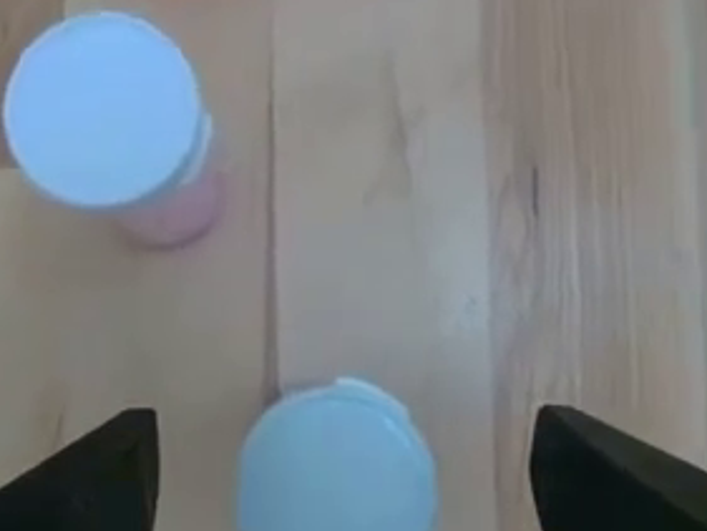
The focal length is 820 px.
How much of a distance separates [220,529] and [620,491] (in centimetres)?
9.6

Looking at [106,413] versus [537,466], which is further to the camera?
[106,413]

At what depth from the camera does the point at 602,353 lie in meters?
0.170

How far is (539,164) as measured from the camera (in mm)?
173

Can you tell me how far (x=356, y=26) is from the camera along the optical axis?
6.81 inches

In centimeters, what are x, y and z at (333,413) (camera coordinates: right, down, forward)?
(-0.3, 1.9, 10.3)

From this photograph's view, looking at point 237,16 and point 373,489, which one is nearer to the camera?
point 373,489

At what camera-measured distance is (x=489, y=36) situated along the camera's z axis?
175 mm

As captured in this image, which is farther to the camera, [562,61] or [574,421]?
[562,61]

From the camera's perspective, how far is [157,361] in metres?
0.162

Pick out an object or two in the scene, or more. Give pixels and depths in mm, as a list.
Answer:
- upright red bottle [333,486]: 102 mm
- pink bottle [116,124]: 105 mm

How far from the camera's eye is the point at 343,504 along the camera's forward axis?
10.2 centimetres

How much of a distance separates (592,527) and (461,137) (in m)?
0.098

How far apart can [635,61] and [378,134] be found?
5.5 cm

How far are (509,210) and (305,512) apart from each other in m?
0.090

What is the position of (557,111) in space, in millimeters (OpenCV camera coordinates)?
(41, -31, 175)

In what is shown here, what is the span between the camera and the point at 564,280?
0.171 meters

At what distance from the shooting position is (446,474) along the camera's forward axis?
16.5 cm
